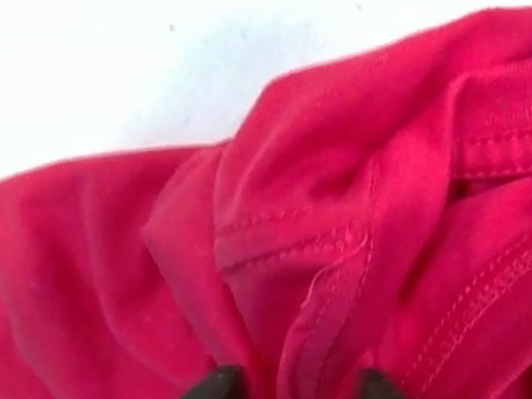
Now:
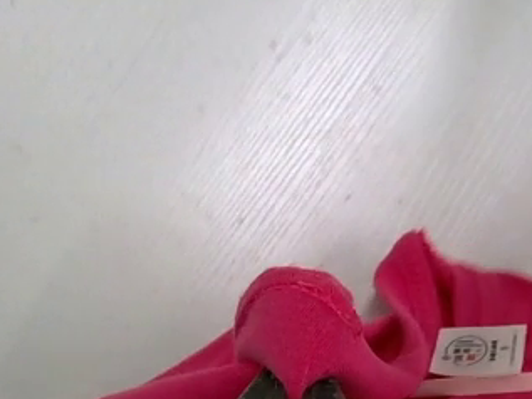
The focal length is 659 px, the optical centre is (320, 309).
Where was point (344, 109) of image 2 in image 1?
out of view
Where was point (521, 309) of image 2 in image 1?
out of view
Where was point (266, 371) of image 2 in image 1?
on the gripper
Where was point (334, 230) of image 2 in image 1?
out of view
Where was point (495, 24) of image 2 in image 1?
out of view
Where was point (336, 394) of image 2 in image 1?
on the gripper
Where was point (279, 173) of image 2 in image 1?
out of view
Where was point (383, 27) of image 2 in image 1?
out of view
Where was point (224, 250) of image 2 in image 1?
out of view
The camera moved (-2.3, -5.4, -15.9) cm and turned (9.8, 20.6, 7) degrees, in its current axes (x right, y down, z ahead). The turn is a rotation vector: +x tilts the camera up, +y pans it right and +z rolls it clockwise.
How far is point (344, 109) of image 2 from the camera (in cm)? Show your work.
Same point in image 1: out of view, so can't triangulate
Depth by eye ≈ 34.7 cm
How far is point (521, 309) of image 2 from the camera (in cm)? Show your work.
Same point in image 1: out of view, so can't triangulate
Depth by eye ≈ 32.8 cm
